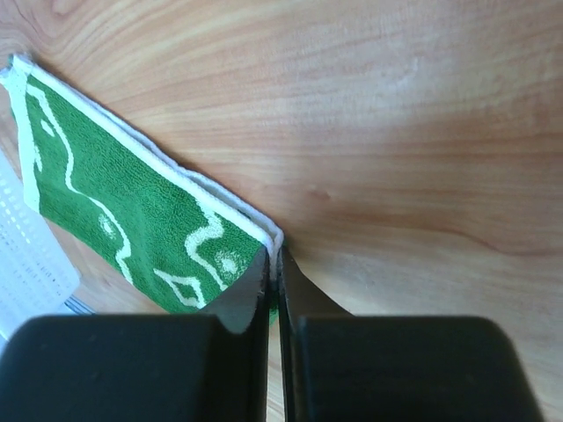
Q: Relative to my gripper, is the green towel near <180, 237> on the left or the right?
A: Looks like left.
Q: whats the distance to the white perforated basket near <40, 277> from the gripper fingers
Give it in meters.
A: 0.418 m, roughly.
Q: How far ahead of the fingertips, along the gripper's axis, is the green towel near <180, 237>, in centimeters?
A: Around 2.4 cm to go.
